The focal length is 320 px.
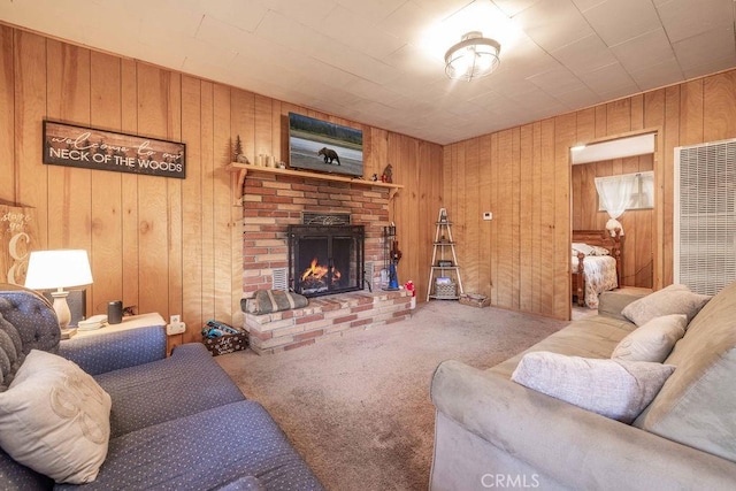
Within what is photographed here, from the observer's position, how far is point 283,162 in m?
3.46

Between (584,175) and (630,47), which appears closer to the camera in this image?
(630,47)

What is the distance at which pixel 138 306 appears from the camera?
2717mm

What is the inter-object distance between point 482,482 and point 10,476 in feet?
4.05

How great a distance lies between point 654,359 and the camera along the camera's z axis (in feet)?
4.10

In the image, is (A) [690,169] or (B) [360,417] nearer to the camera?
(B) [360,417]

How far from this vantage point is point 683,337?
4.50 ft

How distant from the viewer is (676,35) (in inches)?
92.9

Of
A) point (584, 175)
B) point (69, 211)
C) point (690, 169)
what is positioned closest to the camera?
point (69, 211)

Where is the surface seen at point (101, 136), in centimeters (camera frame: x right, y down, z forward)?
(-210, -86, 254)

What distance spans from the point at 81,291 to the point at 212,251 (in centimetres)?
102

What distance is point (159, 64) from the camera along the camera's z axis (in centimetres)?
274

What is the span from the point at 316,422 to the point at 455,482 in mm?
939

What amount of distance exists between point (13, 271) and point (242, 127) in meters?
2.05

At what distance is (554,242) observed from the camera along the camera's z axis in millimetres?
4016

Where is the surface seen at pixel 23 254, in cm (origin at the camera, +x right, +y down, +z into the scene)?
(-236, 6, 221)

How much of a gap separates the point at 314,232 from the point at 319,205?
35 centimetres

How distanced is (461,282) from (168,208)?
13.1 ft

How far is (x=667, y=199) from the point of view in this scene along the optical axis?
3221mm

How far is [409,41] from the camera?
7.96 ft

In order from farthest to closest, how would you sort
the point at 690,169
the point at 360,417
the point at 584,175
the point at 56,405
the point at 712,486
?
the point at 584,175
the point at 690,169
the point at 360,417
the point at 56,405
the point at 712,486

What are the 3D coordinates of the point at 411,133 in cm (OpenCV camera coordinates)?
(62, -160, 462)

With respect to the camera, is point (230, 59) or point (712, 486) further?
point (230, 59)
